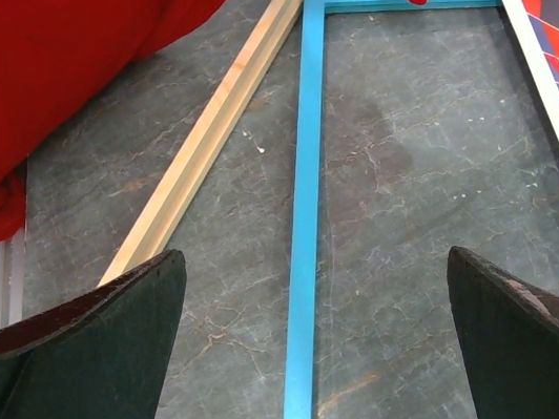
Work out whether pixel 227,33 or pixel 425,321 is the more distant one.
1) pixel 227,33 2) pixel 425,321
1

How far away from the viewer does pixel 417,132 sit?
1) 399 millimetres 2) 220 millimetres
1

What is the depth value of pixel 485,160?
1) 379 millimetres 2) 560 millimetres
1

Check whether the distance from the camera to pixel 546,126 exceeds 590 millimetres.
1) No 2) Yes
1

